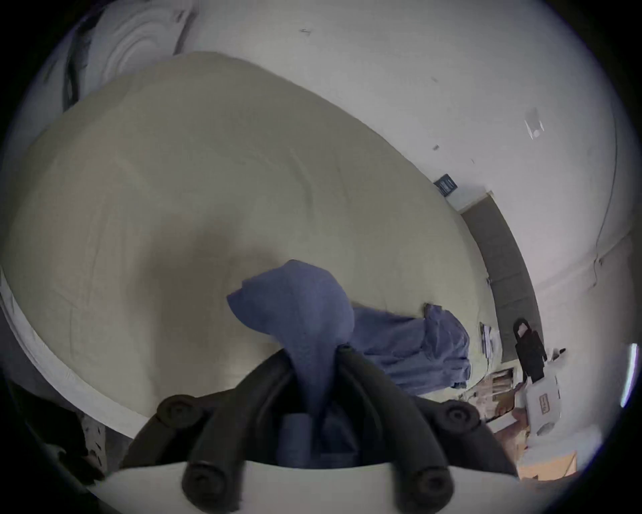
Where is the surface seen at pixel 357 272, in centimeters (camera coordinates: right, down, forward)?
(6.0, 2.4, 31.0)

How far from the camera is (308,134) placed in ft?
1.395

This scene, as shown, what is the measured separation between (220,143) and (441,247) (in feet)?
2.363

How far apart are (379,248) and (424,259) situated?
20.1 cm

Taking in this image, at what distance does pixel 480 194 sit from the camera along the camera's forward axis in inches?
42.50

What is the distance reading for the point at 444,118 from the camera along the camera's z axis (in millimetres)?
733

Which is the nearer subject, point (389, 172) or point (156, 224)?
point (156, 224)

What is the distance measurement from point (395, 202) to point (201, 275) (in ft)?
1.683

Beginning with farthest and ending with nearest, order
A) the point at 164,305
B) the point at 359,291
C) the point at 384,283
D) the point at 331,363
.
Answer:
the point at 384,283 > the point at 359,291 > the point at 164,305 > the point at 331,363

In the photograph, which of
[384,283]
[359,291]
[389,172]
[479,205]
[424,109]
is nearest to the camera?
[359,291]

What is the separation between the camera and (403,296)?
353 mm

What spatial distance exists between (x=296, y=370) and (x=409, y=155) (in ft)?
4.192

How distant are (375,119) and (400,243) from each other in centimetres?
83.9

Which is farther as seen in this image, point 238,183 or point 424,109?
point 424,109

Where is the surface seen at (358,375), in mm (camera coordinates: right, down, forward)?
(15, 49, 69)

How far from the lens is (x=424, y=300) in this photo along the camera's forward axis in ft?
1.297

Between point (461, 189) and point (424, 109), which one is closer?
point (424, 109)

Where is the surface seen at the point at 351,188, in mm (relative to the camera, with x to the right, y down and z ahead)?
(69, -157, 409)

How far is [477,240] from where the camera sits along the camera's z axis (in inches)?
40.36

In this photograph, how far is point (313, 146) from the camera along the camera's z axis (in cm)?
40.6

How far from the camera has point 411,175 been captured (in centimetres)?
80.2

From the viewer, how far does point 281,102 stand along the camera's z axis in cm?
44.7

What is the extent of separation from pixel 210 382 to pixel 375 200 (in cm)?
47.6
